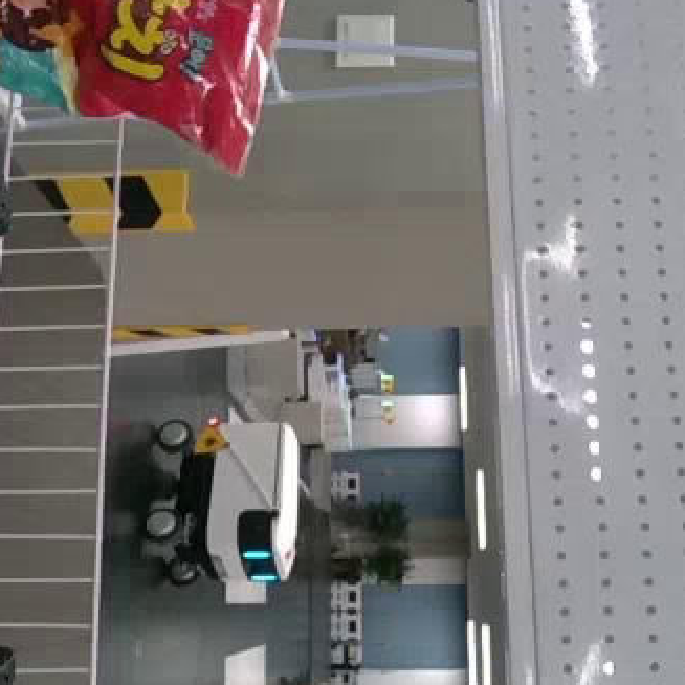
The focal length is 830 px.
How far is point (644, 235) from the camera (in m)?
0.52
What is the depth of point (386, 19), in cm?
171.3
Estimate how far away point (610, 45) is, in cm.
55.0
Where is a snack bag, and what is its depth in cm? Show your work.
Position in the image: (179, 13)
Opposite edges: (76, 18), (269, 58)
Span in pixels = sqrt((269 - 76)^2 + (58 - 18)^2) = 197 px
True span: about 11.8 cm
Distance = focal length * true span / span in pixels = 830 * 11.8 / 197 = 49.7 cm
